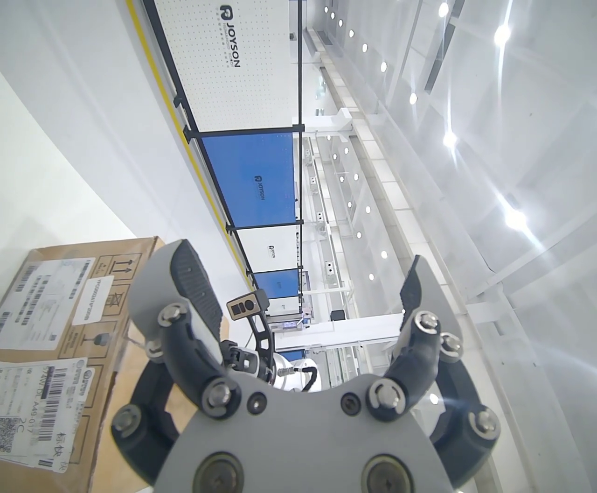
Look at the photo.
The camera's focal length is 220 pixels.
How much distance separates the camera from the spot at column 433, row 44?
approximately 4967 millimetres
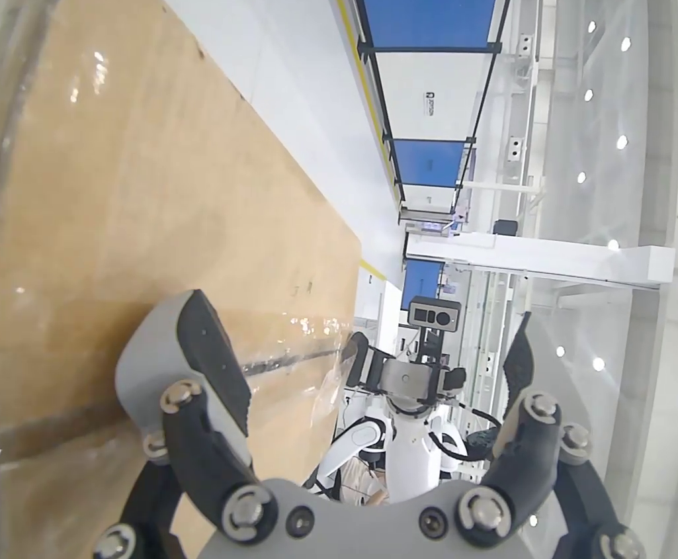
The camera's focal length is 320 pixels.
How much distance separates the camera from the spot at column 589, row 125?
approximately 5157 millimetres
